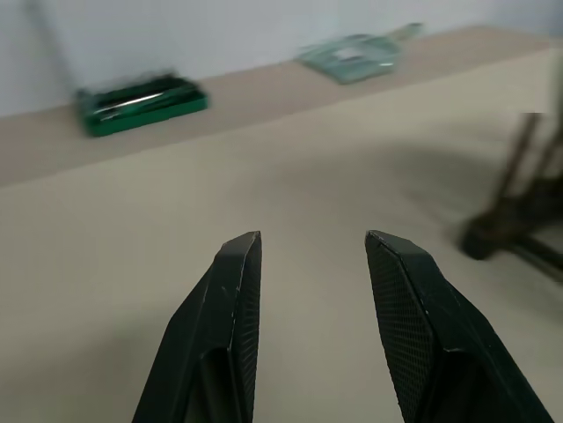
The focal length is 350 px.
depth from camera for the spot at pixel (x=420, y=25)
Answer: ~66.4 cm.
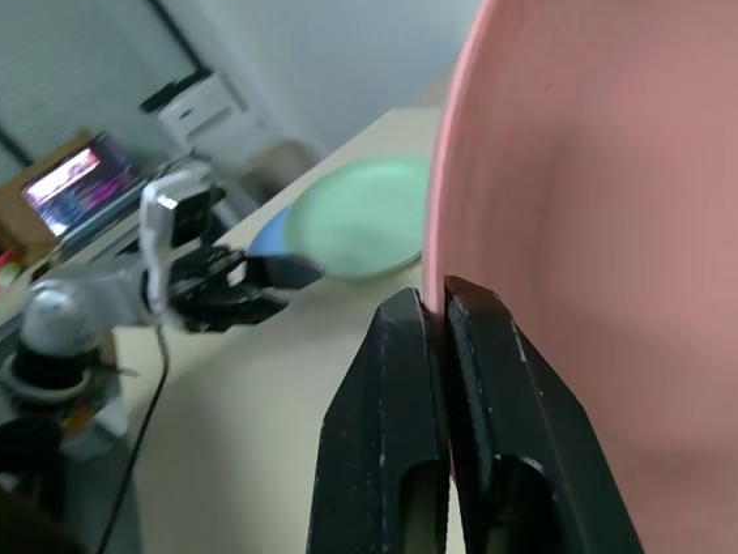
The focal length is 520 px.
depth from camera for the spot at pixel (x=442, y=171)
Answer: ~8.6 cm.
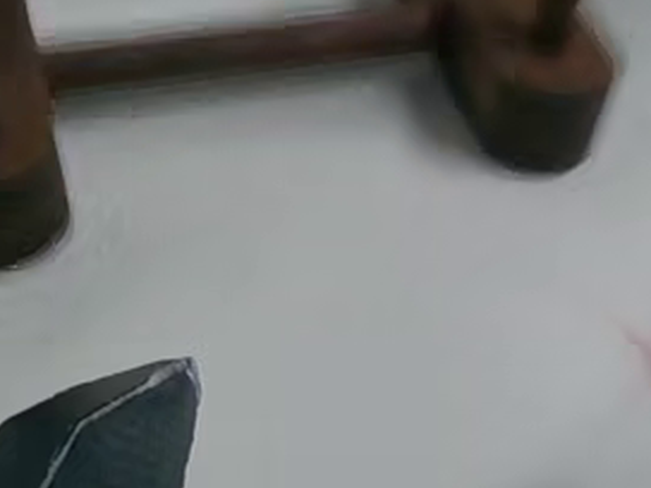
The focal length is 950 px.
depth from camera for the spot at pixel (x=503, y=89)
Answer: ~15.8 cm.
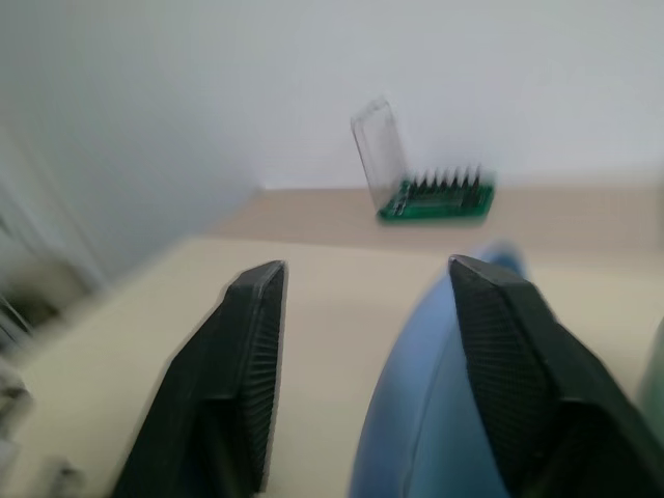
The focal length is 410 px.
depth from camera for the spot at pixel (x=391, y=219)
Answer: ~59.0 cm.
